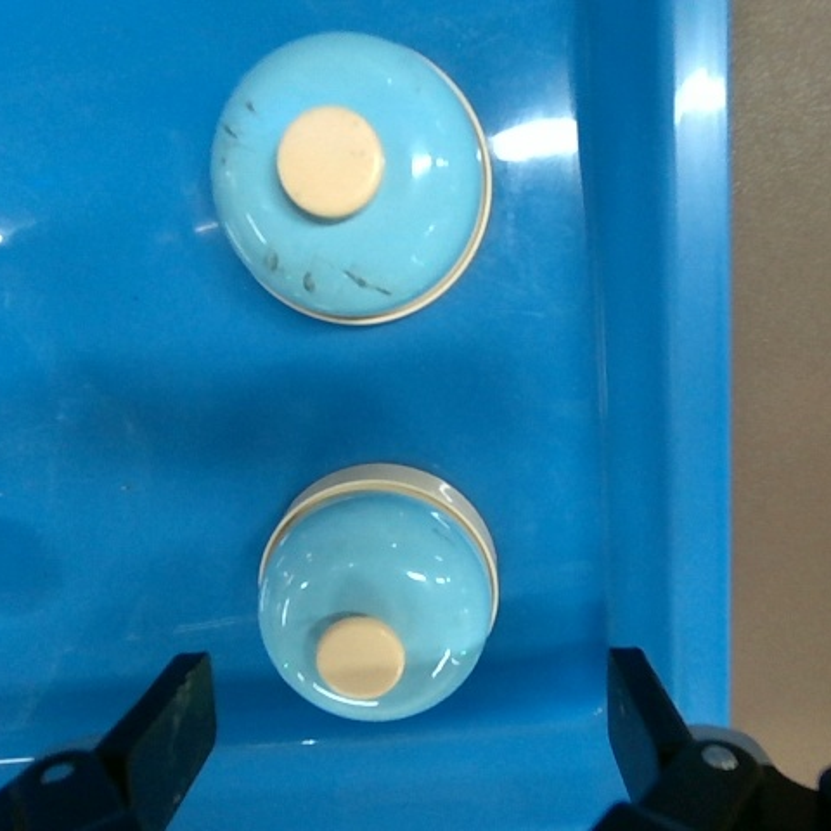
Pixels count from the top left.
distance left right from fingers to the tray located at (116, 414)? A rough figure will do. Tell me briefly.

Something like 81 mm to the left.

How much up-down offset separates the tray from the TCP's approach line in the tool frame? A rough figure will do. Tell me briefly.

58 mm up relative to the gripper axis.

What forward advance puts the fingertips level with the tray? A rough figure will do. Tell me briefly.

Looks like 25 mm.

